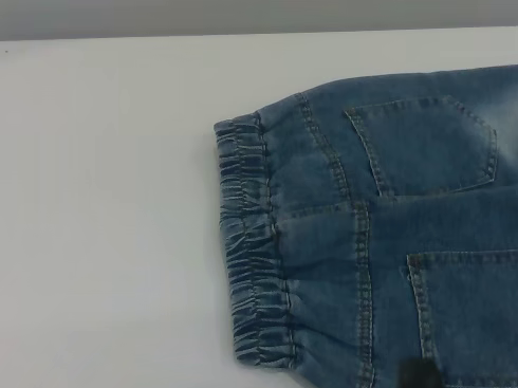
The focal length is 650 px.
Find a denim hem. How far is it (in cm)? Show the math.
Position in the image: (259, 295)
Opposite edges: (223, 246), (276, 239)
Apparent span = sqrt((276 - 223)**2 + (246 - 239)**2) = 53 px
True span ~ 4.1 cm
Depth = focal length * true span / apparent span = 650 * 4.1 / 53 = 50.3 cm
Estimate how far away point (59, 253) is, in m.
0.497
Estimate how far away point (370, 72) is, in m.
0.655
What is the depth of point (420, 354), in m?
0.446
